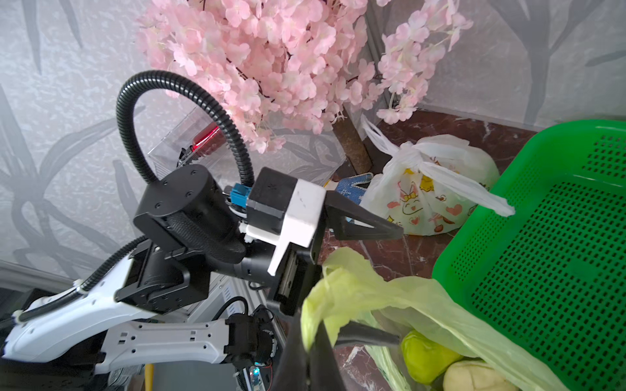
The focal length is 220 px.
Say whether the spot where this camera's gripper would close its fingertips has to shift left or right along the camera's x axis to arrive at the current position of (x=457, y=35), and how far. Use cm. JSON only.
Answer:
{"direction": "right", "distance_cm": 19.6}

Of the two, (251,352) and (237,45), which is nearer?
(237,45)

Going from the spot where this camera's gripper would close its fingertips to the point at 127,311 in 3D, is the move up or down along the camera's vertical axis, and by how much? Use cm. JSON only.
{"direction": "down", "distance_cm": 6.3}

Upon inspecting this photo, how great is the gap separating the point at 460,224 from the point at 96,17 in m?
0.777

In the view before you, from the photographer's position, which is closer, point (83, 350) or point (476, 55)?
point (83, 350)

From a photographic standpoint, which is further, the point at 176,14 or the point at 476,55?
the point at 476,55

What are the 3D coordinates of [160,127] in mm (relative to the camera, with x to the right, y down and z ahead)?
(-340, -150, 513)

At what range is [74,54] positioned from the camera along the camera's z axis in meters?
0.399

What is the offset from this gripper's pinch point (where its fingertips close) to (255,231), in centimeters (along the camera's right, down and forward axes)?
(-4.1, -2.5, 8.0)

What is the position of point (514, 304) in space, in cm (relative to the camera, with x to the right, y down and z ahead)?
(33.9, 16.3, 35.5)

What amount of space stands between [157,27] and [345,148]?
0.437m

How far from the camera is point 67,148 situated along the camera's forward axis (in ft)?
1.474

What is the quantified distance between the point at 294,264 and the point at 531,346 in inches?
15.98

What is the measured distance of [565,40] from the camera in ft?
1.225

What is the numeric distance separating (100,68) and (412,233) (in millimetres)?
708

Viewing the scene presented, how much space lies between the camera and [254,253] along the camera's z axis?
0.217 meters

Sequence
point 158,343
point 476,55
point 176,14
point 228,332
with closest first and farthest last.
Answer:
point 176,14 → point 158,343 → point 228,332 → point 476,55

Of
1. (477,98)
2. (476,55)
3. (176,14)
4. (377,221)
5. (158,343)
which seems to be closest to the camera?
(377,221)

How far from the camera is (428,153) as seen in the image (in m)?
0.424

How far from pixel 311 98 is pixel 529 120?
20.04 inches

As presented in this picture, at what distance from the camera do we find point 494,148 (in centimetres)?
50.3

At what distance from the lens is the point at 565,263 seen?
1.143 ft

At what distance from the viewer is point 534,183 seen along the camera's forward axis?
40.7 centimetres

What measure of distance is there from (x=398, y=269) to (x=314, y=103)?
370mm

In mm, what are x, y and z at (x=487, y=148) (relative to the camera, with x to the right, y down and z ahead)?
(424, -104, 511)

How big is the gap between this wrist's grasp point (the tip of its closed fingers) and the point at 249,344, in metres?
0.445

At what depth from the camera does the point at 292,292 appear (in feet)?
0.631
